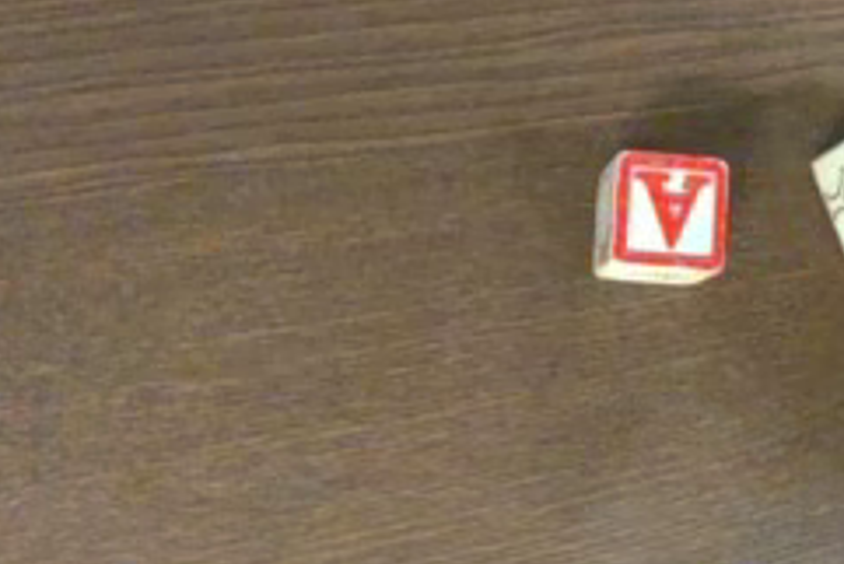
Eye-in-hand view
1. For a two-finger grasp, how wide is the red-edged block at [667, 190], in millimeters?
33 millimeters
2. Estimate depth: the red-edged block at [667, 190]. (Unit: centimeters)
29 centimeters
